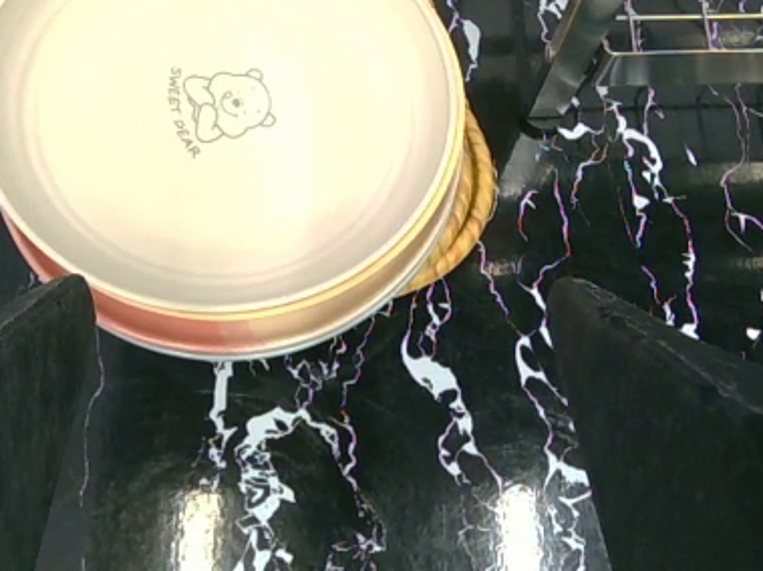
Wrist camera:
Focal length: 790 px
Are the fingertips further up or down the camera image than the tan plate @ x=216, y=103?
down
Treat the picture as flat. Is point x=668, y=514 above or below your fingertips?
below
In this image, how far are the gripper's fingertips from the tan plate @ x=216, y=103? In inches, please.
8.1 in
